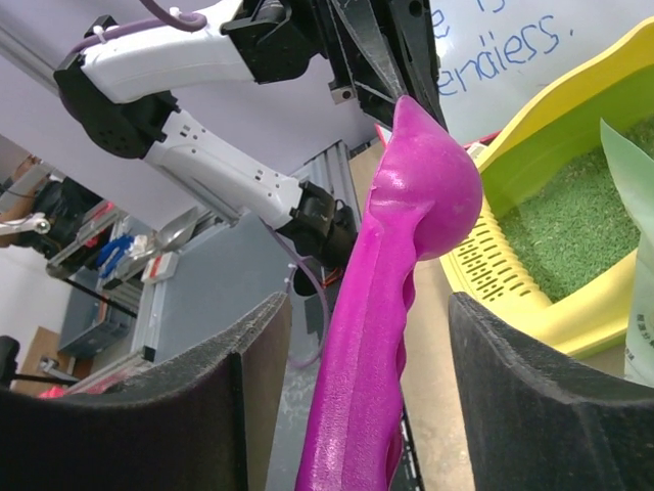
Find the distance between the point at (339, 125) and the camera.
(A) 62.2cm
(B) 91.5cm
(B)
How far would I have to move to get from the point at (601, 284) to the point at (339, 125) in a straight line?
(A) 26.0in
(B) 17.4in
(A)
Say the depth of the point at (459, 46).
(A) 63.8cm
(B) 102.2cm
(A)
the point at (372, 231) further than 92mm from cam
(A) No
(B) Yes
(B)
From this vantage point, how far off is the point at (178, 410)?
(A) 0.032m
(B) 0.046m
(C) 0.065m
(C)
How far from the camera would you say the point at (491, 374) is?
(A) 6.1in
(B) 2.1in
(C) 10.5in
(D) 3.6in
(D)
